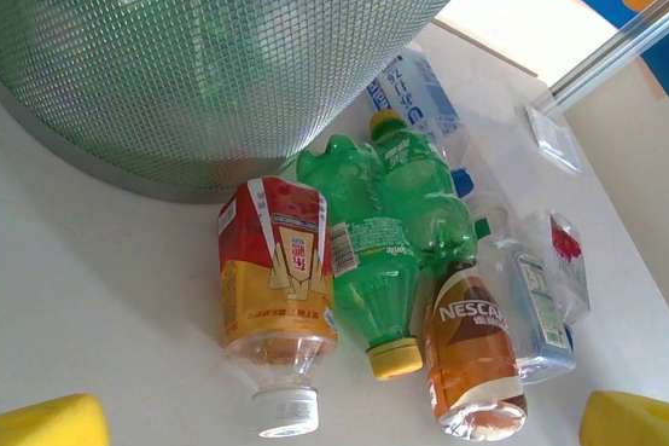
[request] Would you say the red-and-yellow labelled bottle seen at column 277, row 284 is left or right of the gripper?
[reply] It's left for the red-and-yellow labelled bottle seen at column 277, row 284.
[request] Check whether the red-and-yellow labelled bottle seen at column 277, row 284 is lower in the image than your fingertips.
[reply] No.
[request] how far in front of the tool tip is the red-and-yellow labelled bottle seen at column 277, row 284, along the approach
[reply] Looks like 0.132 m.
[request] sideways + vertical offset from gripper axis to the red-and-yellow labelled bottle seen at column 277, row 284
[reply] The in-plane displacement from the gripper axis to the red-and-yellow labelled bottle seen at column 277, row 284 amounts to 0.031 m left and 0.048 m down.
